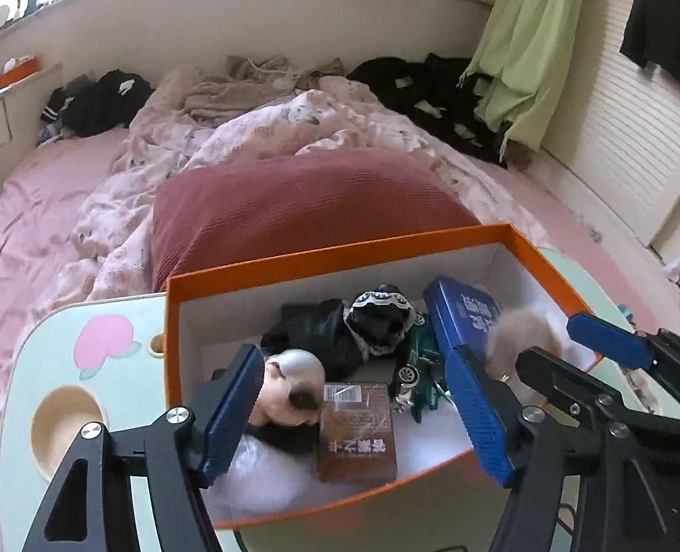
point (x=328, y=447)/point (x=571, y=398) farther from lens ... Point (x=328, y=447)
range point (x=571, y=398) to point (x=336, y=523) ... 12.9 centimeters
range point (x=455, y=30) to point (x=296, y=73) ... 71.8 centimeters
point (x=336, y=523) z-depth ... 13.2 centimeters
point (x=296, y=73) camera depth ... 97.8 centimeters
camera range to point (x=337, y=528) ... 12.9 centimeters
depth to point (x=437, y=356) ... 18.6 centimeters
